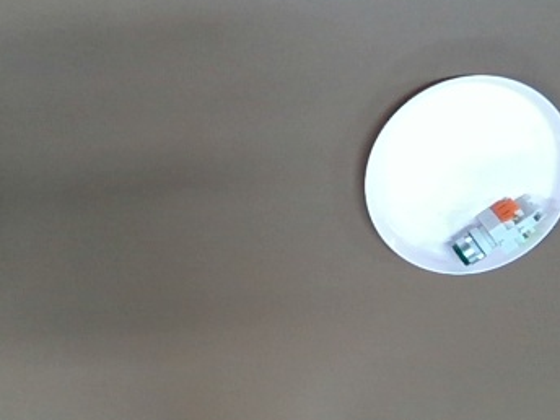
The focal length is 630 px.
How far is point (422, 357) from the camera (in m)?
0.64
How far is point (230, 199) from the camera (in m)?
0.58
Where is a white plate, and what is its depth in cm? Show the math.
Pixel: (476, 140)
Edges: (393, 250), (545, 98)
Apparent span = sqrt((545 - 393)^2 + (250 - 98)^2) = 215 px
Actual span: about 18.6 cm
Depth = focal length * actual span / apparent span = 630 * 18.6 / 215 = 54.5 cm
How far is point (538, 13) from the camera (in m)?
0.52
